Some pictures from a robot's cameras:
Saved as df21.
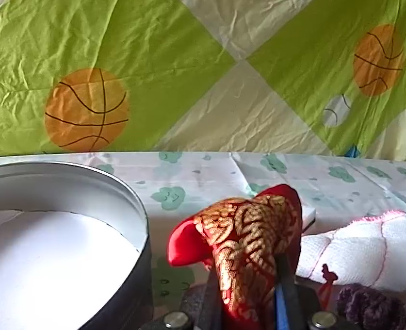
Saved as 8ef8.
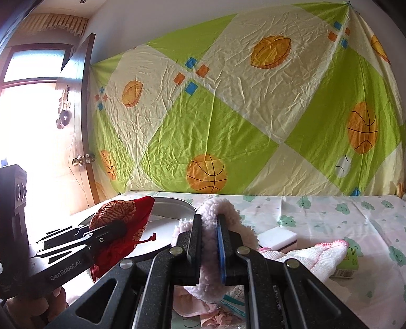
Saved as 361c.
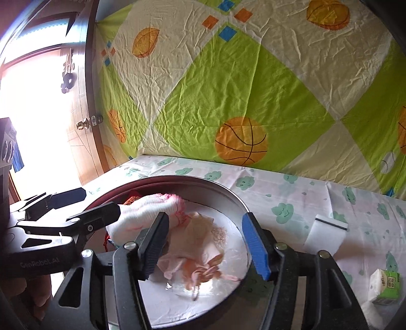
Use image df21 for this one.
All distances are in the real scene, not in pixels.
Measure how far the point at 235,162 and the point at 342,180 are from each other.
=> Approx. 0.181 m.
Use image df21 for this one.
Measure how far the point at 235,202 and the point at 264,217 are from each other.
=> Approx. 0.013 m.
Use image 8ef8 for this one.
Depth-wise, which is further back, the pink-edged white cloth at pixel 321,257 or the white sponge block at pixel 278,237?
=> The white sponge block.
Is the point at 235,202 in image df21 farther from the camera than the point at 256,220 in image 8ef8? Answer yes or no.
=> No.
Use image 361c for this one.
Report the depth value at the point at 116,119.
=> Approx. 0.592 m.
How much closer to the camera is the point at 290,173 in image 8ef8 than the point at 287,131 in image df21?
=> 0.098 m.
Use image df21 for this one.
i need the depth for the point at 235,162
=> Approx. 0.488 m.
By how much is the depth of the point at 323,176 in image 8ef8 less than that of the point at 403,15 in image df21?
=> 0.062 m.
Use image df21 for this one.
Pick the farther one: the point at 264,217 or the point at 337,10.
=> The point at 337,10.
